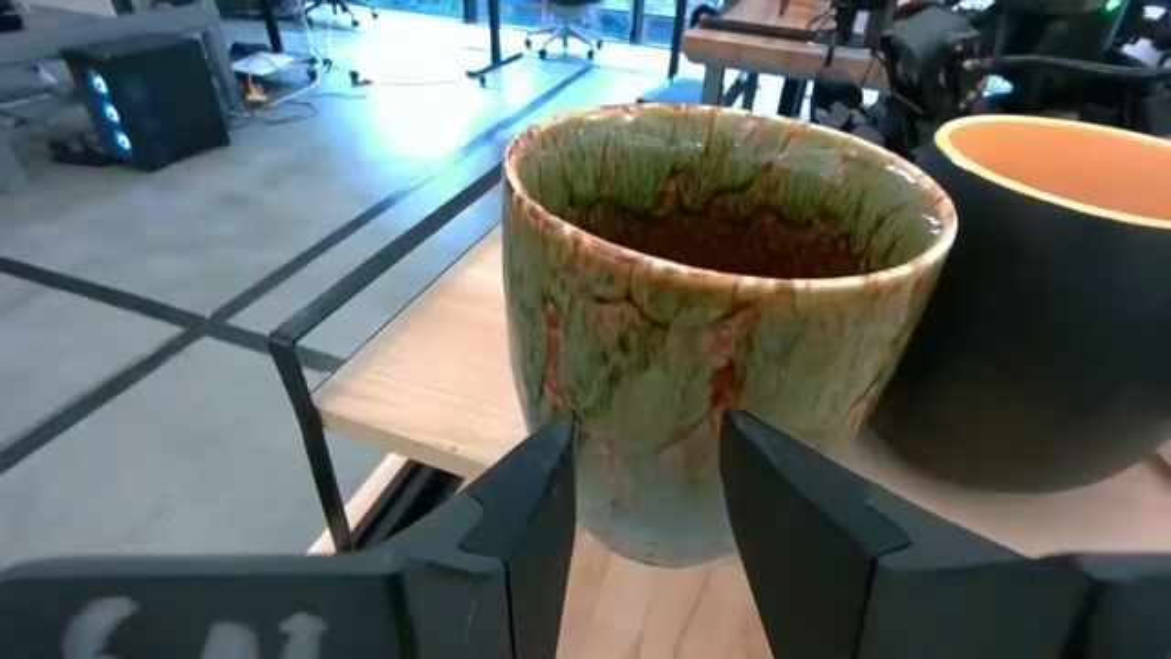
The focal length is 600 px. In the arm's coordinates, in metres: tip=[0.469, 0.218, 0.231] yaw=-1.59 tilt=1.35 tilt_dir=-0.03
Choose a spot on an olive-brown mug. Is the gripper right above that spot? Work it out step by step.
Olive-brown mug: pixel (723, 330)
Spot straight below the gripper: (646, 438)
Gap right in the image ≈ 0.011 m
Gap up in the image ≈ 0.002 m
Image right, in the arm's axes = (cos(yaw), sin(yaw)) = (cos(-1.59), sin(-1.59)) = (-0.019, -1.000)
Image up, in the arm's axes = (-sin(yaw), cos(yaw)) = (1.000, -0.019)
Move = gap right · image right + gap up · image up = 0.011 · (-0.019, -1.000) + 0.002 · (1.000, -0.019) = (0.002, -0.011) m
Target = tip + move = (0.469, 0.218) + (0.002, -0.011) = (0.471, 0.207) m
Length of the move = √(0.002² + (-0.011)²) = 0.011 m
Lined up (within 0.02 m)? 0.011 < 0.02, so yes
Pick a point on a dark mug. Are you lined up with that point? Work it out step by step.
Dark mug: pixel (1052, 312)
Spot straight below the gripper: (646, 438)
Gap right in the image ≈ 0.107 m
Gap up in the image ≈ 0.047 m
Image right, in the arm's axes = (cos(yaw), sin(yaw)) = (cos(-1.59), sin(-1.59)) = (-0.019, -1.000)
Image up, in the arm's axes = (-sin(yaw), cos(yaw)) = (1.000, -0.019)
Move = gap right · image right + gap up · image up = 0.107 · (-0.019, -1.000) + 0.047 · (1.000, -0.019) = (0.045, -0.108) m
Target = tip + move = (0.469, 0.218) + (0.045, -0.108) = (0.514, 0.110) m
Length of the move = √(0.045² + (-0.108)²) = 0.117 m
Lined up (within 0.02 m)? 0.117 ≥ 0.02, so no
